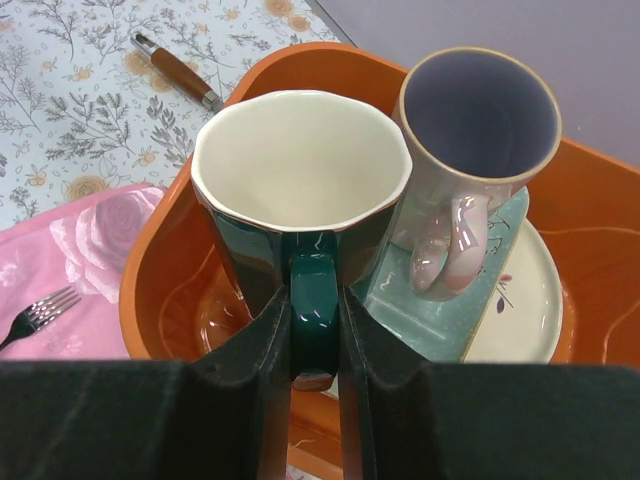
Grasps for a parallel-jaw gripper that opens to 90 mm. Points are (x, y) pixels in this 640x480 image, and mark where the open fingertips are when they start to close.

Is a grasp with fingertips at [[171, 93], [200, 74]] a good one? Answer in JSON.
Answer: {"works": true}

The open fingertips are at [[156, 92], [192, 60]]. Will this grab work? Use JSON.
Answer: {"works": true}

